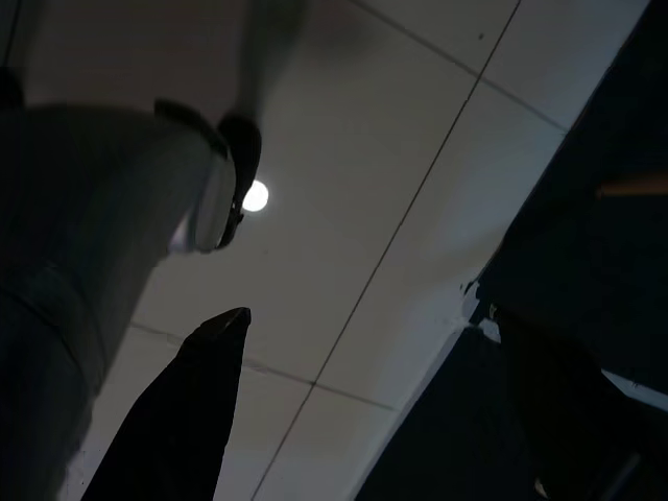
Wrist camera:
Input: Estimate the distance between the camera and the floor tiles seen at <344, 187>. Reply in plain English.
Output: 606 mm, roughly.
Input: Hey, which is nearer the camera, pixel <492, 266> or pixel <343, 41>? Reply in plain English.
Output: Pixel <343, 41> is nearer.
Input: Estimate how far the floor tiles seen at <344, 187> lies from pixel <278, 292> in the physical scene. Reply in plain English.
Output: I get 190 mm.
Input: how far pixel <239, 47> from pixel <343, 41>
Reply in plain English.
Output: Somewhere around 132 mm.
